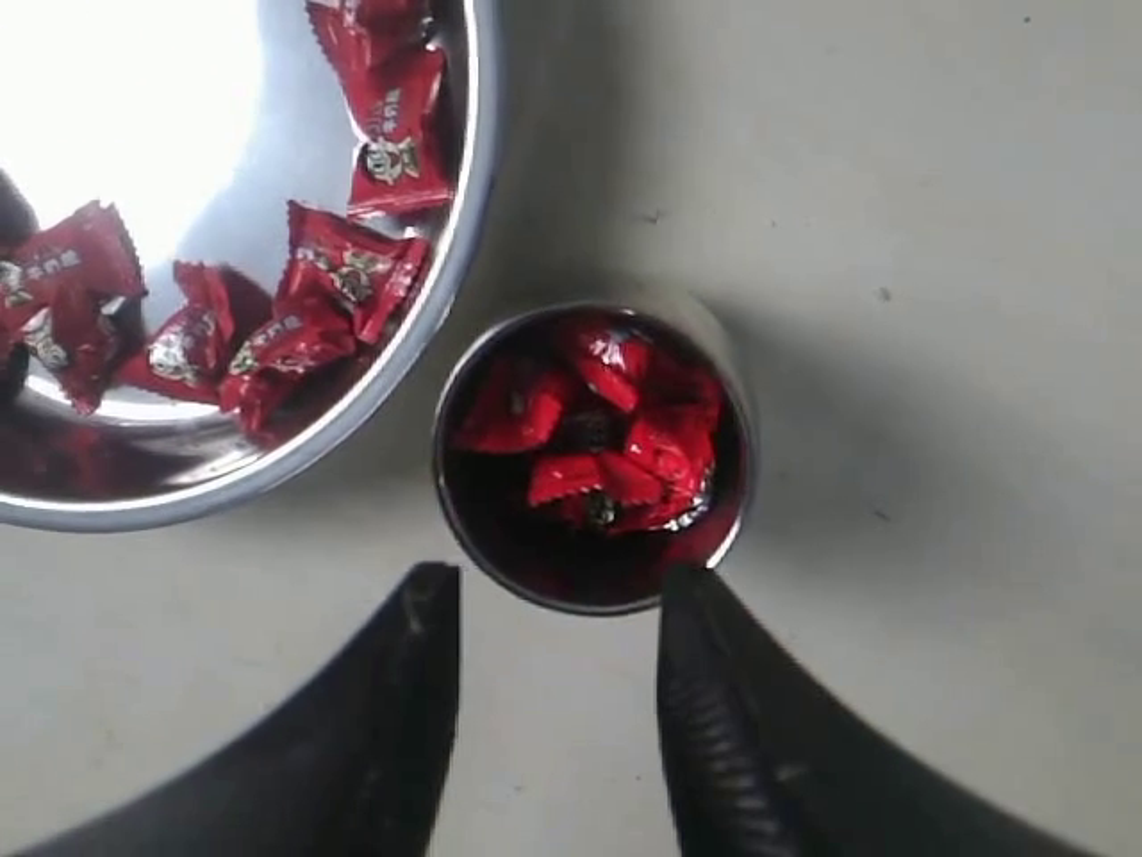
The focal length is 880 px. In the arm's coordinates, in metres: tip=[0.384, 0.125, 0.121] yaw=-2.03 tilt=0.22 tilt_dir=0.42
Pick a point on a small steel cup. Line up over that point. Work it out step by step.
Small steel cup: at (573, 572)
Spot straight below the gripper: (620, 460)
Error right in the image ≈ -0.009 m
Error up in the image ≈ -0.023 m
Image right, in the arm's axes = (cos(yaw), sin(yaw)) = (cos(-2.03), sin(-2.03)) = (-0.443, -0.896)
Image up, in the arm's axes = (-sin(yaw), cos(yaw)) = (0.896, -0.443)
Move = error right × image right + error up × image up = -0.009 × (-0.443, -0.896) + (-0.023) × (0.896, -0.443) = (-0.017, 0.018) m
Target = tip + move = (0.384, 0.125) + (-0.017, 0.018) = (0.367, 0.143) m
Distance to move = √((-0.017)² + 0.018²) = 0.025 m
Lined up before moving (within 0.02 m)? 0.025 ≥ 0.02, so no
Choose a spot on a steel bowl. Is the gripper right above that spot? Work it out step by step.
Steel bowl: at (200, 116)
Spot straight below the gripper: (620, 460)
Error right in the image ≈ -0.127 m
Error up in the image ≈ 0.077 m
Image right, in the arm's axes = (cos(yaw), sin(yaw)) = (cos(-2.03), sin(-2.03)) = (-0.443, -0.896)
Image up, in the arm's axes = (-sin(yaw), cos(yaw)) = (0.896, -0.443)
Move = error right × image right + error up × image up = -0.127 × (-0.443, -0.896) + 0.077 × (0.896, -0.443) = (0.125, 0.080) m
Target = tip + move = (0.384, 0.125) + (0.125, 0.080) = (0.509, 0.205) m
Distance to move = √(0.125² + 0.080²) = 0.148 m
Lined up (within 0.02 m)? 0.148 ≥ 0.02, so no
